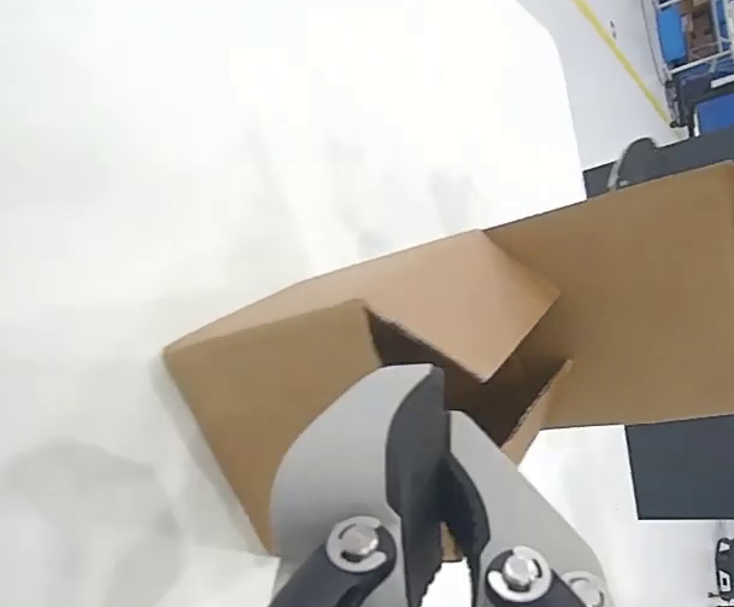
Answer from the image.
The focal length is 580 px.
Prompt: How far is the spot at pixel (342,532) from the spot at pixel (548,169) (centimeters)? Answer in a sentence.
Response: The vector from the spot at pixel (342,532) to the spot at pixel (548,169) has a length of 50.9 cm.

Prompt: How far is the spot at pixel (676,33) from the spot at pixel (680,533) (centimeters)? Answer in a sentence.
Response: The vector from the spot at pixel (676,33) to the spot at pixel (680,533) has a length of 528.7 cm.

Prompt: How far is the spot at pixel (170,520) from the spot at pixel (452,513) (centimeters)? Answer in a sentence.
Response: The vector from the spot at pixel (170,520) to the spot at pixel (452,513) has a length of 11.2 cm.

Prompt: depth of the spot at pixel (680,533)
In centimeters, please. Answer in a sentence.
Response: Seen from the camera, the spot at pixel (680,533) lies at a depth of 413.9 cm.

